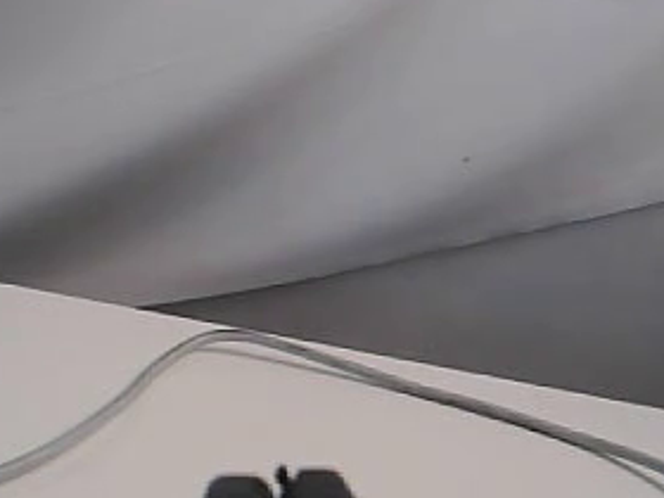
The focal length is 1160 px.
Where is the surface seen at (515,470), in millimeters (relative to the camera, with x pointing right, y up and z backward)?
(99, -120, -634)

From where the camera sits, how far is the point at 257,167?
0.946 m

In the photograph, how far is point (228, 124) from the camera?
3.054 feet

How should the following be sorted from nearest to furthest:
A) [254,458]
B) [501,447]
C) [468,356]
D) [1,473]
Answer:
[1,473] < [254,458] < [501,447] < [468,356]

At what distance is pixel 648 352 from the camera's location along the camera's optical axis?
3.408ft

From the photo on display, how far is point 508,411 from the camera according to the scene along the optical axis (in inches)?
27.32

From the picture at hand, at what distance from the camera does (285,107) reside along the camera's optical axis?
0.931 meters

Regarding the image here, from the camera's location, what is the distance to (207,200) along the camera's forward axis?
3.127 feet

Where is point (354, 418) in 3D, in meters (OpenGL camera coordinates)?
(0.013, -0.095, -0.650)

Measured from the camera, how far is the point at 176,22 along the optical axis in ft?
2.952

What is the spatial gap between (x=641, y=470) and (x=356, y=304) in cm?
37.7

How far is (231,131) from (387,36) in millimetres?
143

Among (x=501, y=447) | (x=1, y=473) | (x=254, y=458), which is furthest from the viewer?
(x=501, y=447)

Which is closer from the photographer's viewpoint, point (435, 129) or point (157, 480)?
point (157, 480)

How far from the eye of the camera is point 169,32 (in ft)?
2.956

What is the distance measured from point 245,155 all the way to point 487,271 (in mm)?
230

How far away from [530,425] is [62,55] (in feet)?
1.511

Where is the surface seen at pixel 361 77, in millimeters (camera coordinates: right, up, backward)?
(23, 135, -930)

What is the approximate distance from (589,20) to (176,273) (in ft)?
1.270

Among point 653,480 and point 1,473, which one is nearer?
point 1,473

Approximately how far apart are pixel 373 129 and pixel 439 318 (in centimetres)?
18.1

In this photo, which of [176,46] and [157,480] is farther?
[176,46]

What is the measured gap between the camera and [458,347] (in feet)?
3.355
